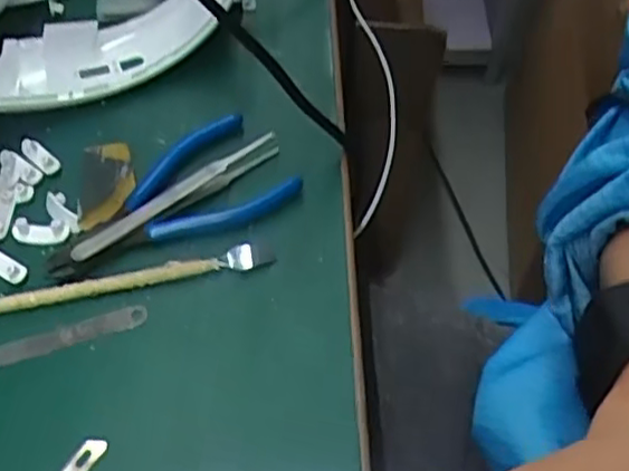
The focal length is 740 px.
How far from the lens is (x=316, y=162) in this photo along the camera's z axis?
358mm

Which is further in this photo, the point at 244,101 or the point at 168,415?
the point at 244,101

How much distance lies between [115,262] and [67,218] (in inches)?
1.37

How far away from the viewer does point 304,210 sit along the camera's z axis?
1.171 feet

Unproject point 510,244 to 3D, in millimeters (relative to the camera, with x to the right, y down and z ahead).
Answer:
(270, 13, 1030)

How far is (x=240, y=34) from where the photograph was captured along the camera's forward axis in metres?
0.308

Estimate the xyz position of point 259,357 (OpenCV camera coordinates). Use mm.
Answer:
(-24, 53, 321)

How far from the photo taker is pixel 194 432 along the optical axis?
0.986 ft

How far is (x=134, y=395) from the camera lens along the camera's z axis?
1.009ft

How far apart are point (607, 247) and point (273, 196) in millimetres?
151

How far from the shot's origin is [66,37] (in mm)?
402

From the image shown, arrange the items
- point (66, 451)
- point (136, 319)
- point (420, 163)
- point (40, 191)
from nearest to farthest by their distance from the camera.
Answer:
point (66, 451)
point (136, 319)
point (40, 191)
point (420, 163)

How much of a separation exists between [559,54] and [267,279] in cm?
58.5

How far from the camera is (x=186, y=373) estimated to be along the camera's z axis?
12.39 inches

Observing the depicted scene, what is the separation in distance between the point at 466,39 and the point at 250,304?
0.607 metres

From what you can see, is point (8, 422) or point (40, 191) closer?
point (8, 422)

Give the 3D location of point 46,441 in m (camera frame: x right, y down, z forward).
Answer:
(-0.109, 0.083, 0.297)

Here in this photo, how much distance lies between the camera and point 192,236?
0.345 meters

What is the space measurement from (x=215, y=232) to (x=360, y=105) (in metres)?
0.275

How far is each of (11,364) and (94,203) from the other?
3.22 inches

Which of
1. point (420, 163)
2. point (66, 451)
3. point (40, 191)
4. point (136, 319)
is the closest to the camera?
point (66, 451)

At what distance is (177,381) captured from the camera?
31.3 cm
